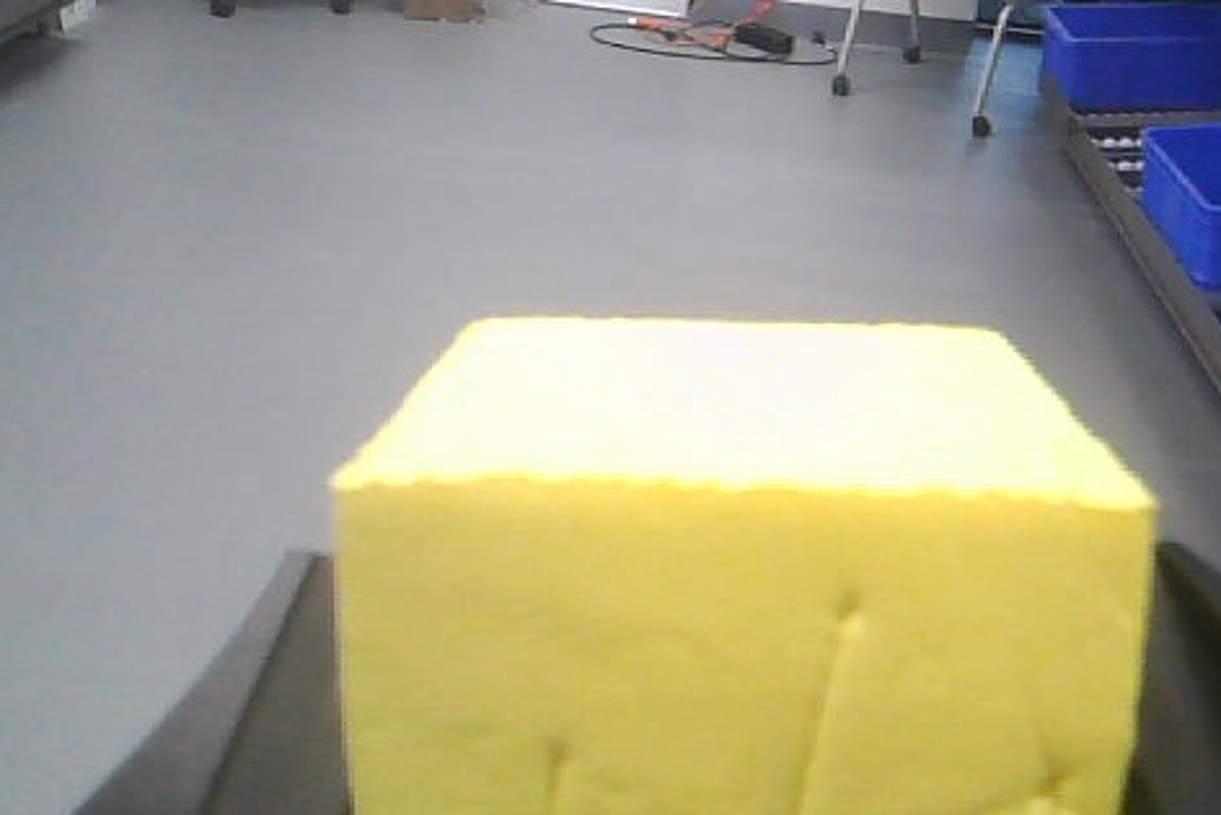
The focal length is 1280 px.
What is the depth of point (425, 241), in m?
2.372
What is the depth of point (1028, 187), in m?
2.927
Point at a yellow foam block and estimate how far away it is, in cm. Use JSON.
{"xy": [735, 642], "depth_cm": 7.9}
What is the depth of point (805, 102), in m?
3.294
